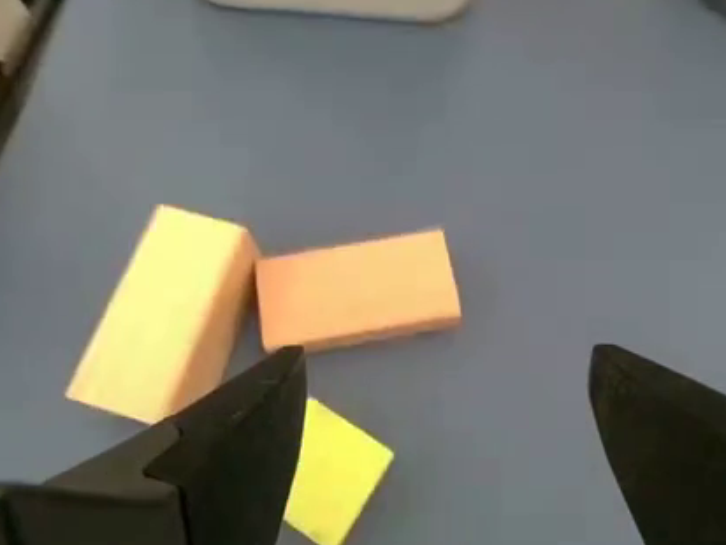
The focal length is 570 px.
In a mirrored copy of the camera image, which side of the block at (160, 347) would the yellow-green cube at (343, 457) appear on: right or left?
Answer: left
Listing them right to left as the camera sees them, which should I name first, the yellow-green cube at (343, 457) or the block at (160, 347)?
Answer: the yellow-green cube
